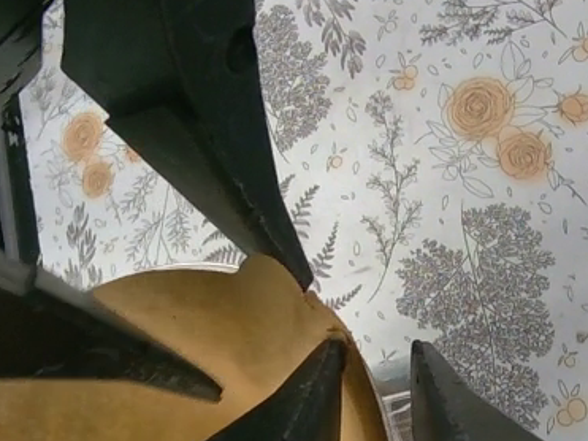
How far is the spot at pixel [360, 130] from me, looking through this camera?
39.4 cm.

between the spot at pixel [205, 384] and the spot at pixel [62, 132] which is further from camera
The spot at pixel [62, 132].

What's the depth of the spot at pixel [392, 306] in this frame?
35.4 cm.

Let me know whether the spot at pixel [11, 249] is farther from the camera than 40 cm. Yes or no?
Yes.

